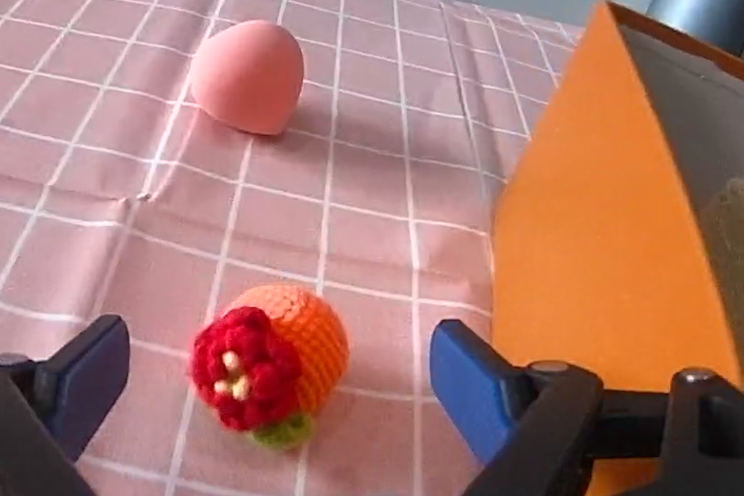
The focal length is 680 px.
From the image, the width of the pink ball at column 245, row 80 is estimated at 2 in.
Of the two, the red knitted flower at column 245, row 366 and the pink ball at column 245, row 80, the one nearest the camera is the red knitted flower.
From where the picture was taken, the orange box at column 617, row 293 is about 7 in away.
